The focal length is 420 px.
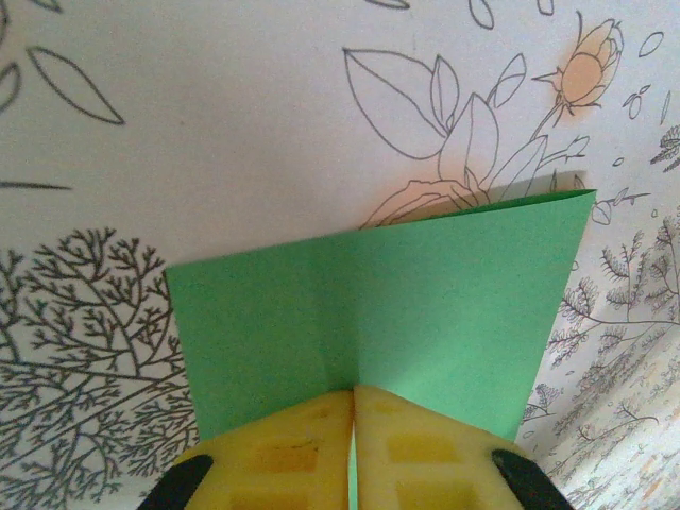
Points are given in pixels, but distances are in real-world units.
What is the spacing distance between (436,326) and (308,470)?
0.046 m

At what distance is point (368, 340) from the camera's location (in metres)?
0.086

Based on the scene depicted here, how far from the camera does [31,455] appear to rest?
6.1 cm

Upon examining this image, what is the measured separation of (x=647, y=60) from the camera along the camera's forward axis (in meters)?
0.096

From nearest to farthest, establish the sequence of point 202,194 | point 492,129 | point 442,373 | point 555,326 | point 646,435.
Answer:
point 202,194 < point 492,129 < point 442,373 < point 555,326 < point 646,435

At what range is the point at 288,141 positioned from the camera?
2.42 inches

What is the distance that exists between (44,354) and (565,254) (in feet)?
0.378

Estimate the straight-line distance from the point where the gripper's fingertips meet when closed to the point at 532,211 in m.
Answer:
0.061

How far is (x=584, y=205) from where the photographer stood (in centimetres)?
10.6

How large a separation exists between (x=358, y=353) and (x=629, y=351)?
14.2 cm

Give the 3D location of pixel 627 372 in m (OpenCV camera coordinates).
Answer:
(0.123, 0.051, 0.178)

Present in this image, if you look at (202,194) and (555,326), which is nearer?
(202,194)

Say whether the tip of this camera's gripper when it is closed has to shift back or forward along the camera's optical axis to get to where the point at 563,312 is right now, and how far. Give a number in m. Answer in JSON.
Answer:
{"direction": "forward", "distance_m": 0.032}

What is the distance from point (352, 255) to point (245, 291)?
0.065 feet

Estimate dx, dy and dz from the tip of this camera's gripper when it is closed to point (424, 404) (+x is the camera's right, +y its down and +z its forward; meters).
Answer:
(0.019, 0.004, 0.013)

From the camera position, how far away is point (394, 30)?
6.2 centimetres

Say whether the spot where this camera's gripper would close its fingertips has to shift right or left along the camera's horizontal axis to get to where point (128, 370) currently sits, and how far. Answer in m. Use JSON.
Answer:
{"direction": "left", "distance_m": 0.035}

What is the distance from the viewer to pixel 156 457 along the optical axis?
0.239 feet

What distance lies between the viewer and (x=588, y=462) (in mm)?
203

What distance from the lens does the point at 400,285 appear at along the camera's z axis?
0.084 metres

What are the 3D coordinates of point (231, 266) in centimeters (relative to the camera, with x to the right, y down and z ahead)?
(-1.8, 0.2, 6.5)

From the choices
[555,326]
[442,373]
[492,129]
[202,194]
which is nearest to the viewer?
[202,194]

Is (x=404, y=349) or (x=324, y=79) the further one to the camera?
(x=404, y=349)

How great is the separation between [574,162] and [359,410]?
7.6cm

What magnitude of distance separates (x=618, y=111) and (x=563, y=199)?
0.025 metres

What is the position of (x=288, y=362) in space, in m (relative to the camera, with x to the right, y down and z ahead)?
(-0.010, 0.020, 0.078)

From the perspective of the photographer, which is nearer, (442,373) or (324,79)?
(324,79)
